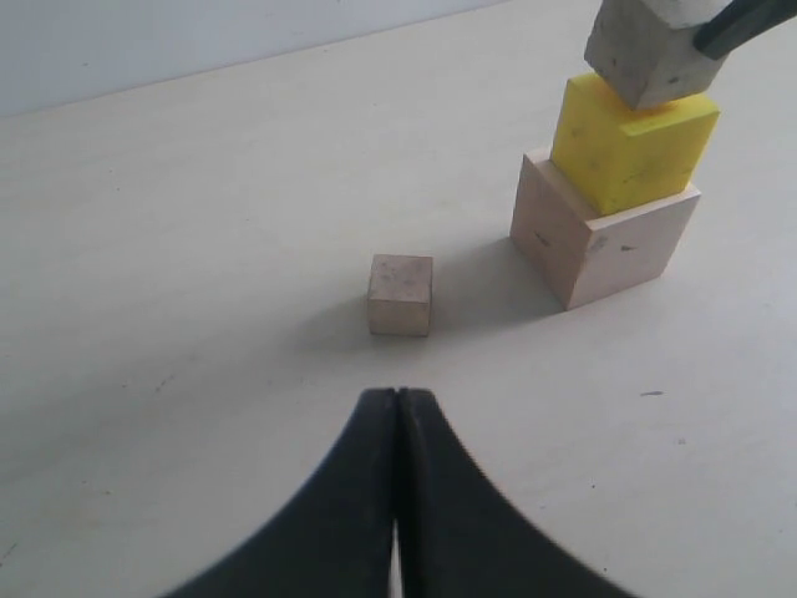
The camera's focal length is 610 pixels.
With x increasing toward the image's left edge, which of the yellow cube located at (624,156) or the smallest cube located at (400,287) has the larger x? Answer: the smallest cube
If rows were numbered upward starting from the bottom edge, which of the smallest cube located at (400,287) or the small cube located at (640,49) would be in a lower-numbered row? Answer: the smallest cube
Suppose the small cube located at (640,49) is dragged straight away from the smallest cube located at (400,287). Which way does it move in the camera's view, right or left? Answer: right
